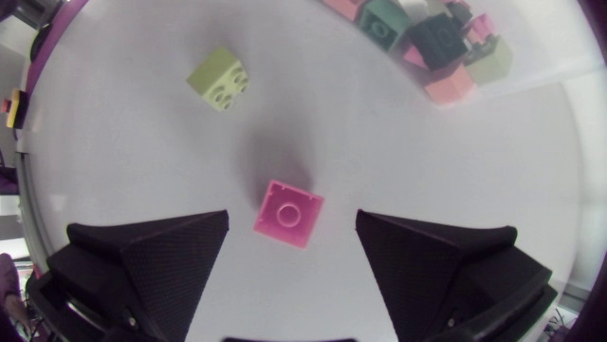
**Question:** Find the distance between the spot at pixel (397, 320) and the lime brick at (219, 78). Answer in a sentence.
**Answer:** The segment joining the spot at pixel (397, 320) and the lime brick at (219, 78) has a length of 153 millimeters.

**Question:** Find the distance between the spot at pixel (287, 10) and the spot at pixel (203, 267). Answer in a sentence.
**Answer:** The segment joining the spot at pixel (287, 10) and the spot at pixel (203, 267) has a length of 190 millimeters.

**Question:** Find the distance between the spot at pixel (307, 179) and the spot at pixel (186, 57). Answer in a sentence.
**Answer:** The segment joining the spot at pixel (307, 179) and the spot at pixel (186, 57) has a length of 140 millimeters.

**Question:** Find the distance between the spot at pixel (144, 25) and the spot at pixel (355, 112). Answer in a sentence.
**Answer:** The segment joining the spot at pixel (144, 25) and the spot at pixel (355, 112) has a length of 234 millimeters.

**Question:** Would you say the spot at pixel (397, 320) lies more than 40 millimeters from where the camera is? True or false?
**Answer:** true

